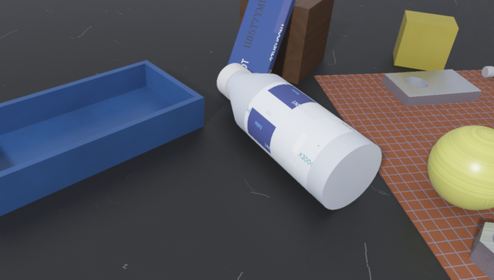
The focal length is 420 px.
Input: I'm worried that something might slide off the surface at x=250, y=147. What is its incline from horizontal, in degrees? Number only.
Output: 0
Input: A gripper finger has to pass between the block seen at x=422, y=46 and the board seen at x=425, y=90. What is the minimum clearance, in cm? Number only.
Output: 1.3
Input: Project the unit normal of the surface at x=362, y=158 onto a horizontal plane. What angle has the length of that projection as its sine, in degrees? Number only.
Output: 90
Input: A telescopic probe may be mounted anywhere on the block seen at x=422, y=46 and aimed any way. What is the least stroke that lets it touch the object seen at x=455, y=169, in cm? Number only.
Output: 18.4
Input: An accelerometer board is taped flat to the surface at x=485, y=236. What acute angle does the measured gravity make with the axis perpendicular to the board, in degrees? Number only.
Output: 0
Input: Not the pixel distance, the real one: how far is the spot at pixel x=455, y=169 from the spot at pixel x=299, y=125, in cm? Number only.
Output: 10.2
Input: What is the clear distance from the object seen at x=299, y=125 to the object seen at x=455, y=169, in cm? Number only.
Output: 3.5
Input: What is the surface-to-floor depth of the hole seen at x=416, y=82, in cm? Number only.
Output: 0.4
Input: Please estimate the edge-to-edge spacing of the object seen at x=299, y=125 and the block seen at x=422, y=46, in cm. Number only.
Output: 18.5
